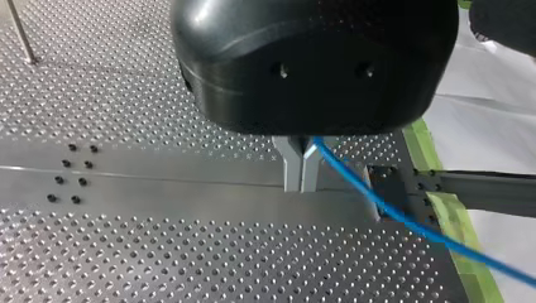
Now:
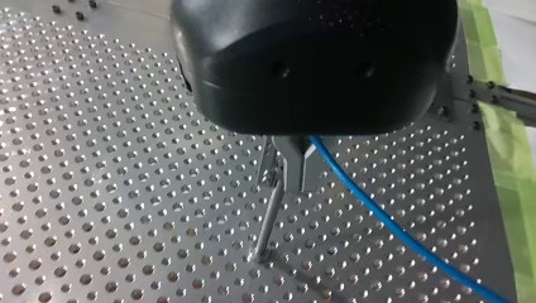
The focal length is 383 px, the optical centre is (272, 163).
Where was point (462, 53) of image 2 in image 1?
[402, 147]
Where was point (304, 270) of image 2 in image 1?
out of view
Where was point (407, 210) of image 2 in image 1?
out of view
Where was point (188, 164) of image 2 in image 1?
out of view
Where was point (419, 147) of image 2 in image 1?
[395, 254]
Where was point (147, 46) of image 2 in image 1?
[148, 215]
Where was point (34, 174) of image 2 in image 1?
out of view
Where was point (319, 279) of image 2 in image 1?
out of view
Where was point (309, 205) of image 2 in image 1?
out of view
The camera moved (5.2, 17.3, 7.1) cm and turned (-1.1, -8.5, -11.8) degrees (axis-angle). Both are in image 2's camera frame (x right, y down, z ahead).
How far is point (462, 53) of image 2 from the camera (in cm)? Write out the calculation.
Same point in image 1: (402, 147)
Lens distortion: small
With the camera's turn undone = (402, 147) rotated by (1.1, 8.5, 11.8) degrees = (470, 173)
Shift in y = 173 - 53 = 120 px
Pixels from centre = 173 - 163 = 10 px
Depth = (focal length * move down - pixels from centre * move ahead) / shift = (383 * 17.3 - 10 * 7.1) / 120 = (6625.9 - 71) / 120 = 6554.9 / 120 = 54.6 cm
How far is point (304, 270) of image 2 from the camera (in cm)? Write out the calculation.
Same point in image 1: out of view, so can't triangulate
Depth ~ 32.0 cm
